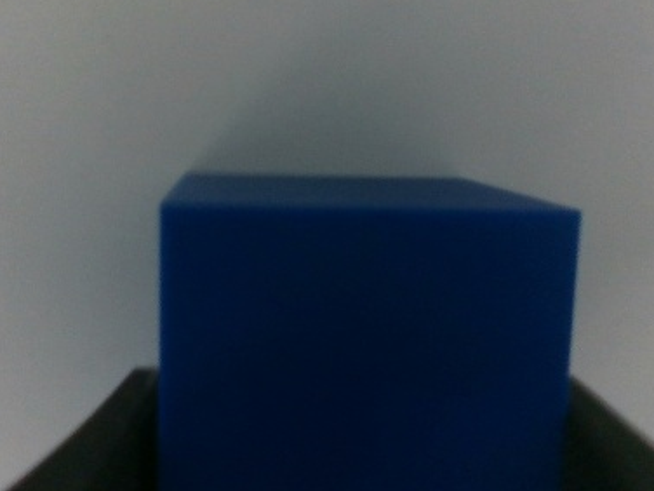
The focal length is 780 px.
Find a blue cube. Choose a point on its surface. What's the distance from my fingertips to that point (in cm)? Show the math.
Where the fingertips would meet: pixel (341, 437), depth ≈ 11.9 cm
Blue cube: pixel (367, 293), depth ≈ 9.8 cm
Forward = object depth - fingertip depth = 9.8 - 11.9 = -2.1 cm
Right of the fingertips ≈ 0.2 cm
Down from the fingertips ≈ -2.4 cm
Straight-line distance = sqrt(forward^2 + right^2 + down^2) = sqrt((-2.1)^2 + 0.2^2 + (-2.4)^2) = 3.2 cm
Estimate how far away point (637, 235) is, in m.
0.149
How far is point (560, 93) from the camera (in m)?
0.144
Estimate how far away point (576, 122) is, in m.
0.145
